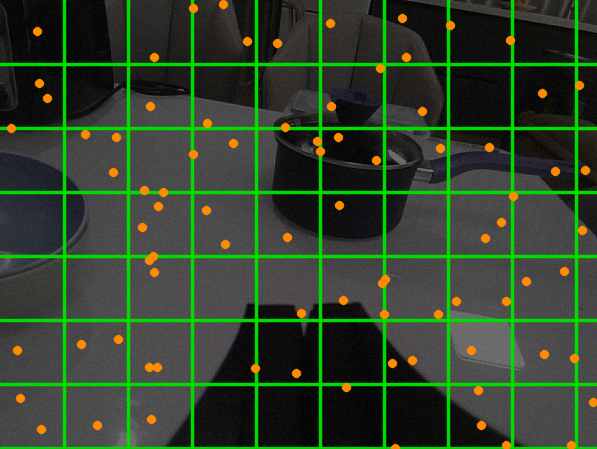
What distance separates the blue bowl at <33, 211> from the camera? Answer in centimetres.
38.4
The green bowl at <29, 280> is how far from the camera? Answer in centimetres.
29.8
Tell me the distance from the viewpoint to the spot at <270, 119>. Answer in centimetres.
85.3
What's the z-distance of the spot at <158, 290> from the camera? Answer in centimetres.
38.5
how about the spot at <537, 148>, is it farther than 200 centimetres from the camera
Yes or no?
No
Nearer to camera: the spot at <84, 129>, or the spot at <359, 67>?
spot at <84, 129>
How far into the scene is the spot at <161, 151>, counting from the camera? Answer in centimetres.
64.8
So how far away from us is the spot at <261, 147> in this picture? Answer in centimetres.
72.2
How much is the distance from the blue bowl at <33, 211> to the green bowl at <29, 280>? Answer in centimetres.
10.7
